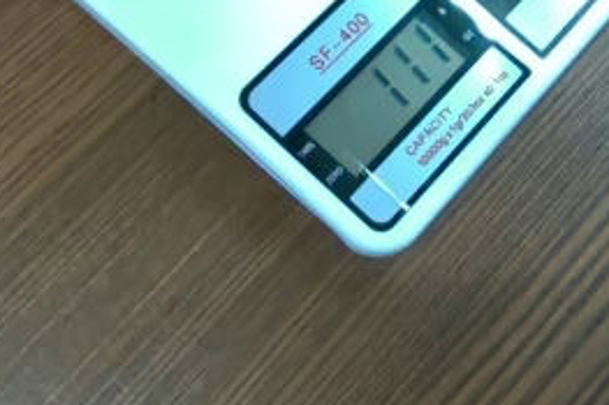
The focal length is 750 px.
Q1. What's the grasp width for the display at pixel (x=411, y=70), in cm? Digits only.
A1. 2.0

